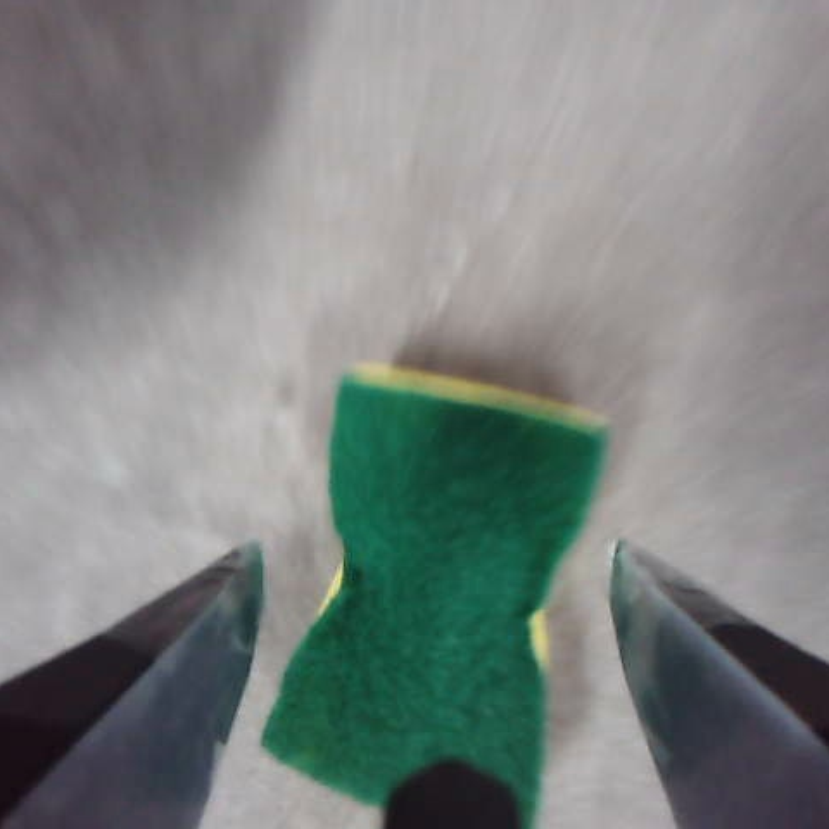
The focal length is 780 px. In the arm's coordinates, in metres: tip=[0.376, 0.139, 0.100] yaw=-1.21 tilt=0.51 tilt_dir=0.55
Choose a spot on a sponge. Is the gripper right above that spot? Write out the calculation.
Sponge: pixel (461, 482)
Where the gripper would land: (459, 549)
Gap right in the picture: about 0.001 m
Gap up in the picture: about 0.016 m
Picture right, in the arm's axes = (cos(yaw), sin(yaw)) = (cos(-1.21), sin(-1.21)) = (0.353, -0.936)
Picture up, in the arm's axes = (-sin(yaw), cos(yaw)) = (0.936, 0.353)
Move = gap right * picture right + gap up * picture up = 0.001 * (0.353, -0.936) + 0.016 * (0.936, 0.353) = (0.015, 0.005) m
Target = tip + move = (0.376, 0.139) + (0.015, 0.005) = (0.391, 0.144) m
Distance to move = sqrt(0.015^2 + 0.005^2) = 0.016 m
Lined up (within 0.02 m)? 0.016 < 0.02, so yes
